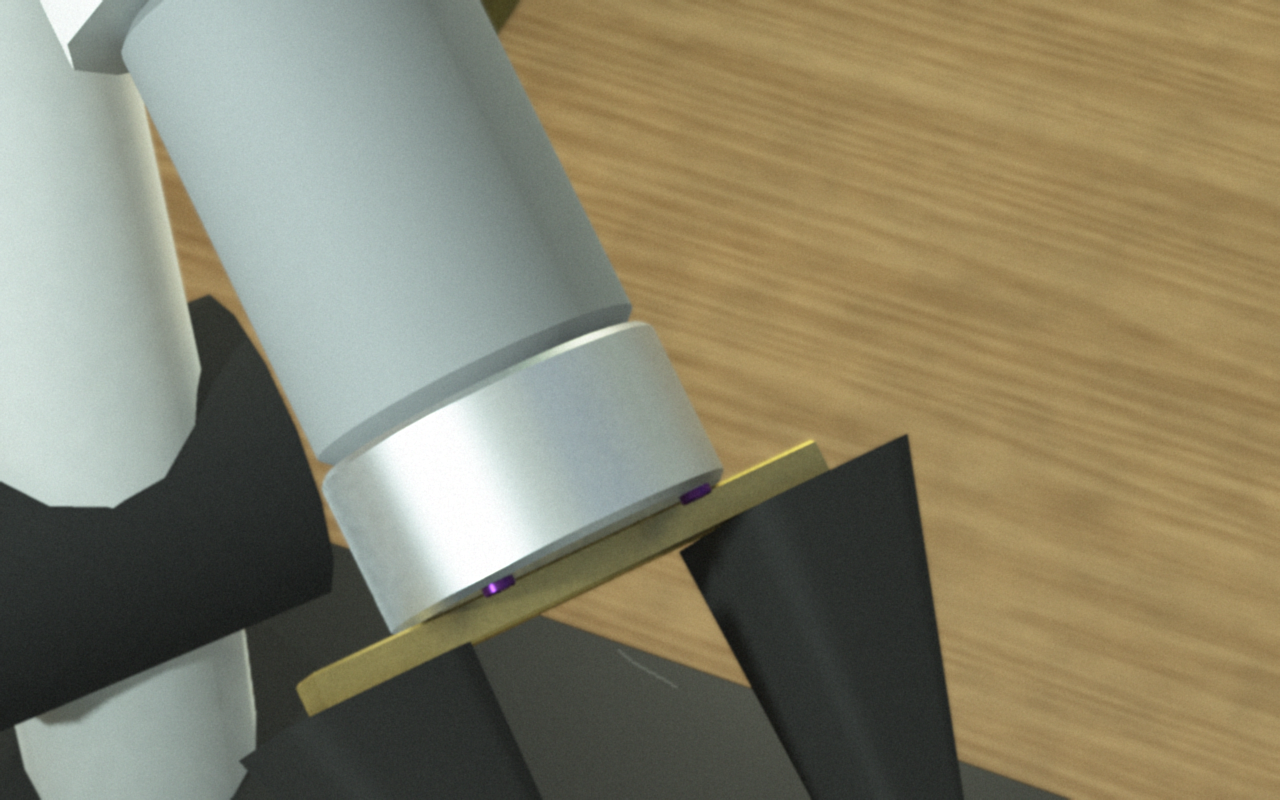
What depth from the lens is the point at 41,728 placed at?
2.801ft

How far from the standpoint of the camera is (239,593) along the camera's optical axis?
2.641 feet

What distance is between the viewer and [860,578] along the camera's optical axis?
46.0 centimetres

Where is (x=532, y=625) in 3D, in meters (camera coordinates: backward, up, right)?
(-0.978, -0.071, -0.034)

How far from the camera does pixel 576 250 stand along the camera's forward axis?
452 millimetres

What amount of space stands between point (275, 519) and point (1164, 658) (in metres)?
1.271

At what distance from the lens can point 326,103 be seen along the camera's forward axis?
443mm

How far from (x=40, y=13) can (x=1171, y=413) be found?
4.971 ft

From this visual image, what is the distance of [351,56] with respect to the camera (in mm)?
444

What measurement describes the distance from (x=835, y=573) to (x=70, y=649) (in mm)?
373

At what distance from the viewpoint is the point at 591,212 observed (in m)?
2.240

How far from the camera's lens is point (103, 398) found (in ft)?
2.500

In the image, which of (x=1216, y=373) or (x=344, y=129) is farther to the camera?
(x=1216, y=373)

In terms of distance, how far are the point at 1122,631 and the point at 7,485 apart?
1.317 meters

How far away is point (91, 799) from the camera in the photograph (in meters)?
0.870

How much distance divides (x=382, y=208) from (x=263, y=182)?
19 mm

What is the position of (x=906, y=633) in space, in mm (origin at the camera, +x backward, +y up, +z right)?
(-462, -35, 40)

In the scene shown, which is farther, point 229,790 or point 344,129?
point 229,790

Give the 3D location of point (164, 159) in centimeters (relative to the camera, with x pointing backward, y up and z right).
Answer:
(-226.8, 17.6, -34.8)

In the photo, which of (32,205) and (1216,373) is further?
(1216,373)

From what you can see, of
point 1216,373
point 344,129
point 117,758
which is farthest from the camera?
point 1216,373

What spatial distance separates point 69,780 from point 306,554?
11.3cm

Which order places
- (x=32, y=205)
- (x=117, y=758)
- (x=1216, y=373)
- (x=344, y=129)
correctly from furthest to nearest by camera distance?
(x=1216, y=373)
(x=117, y=758)
(x=32, y=205)
(x=344, y=129)
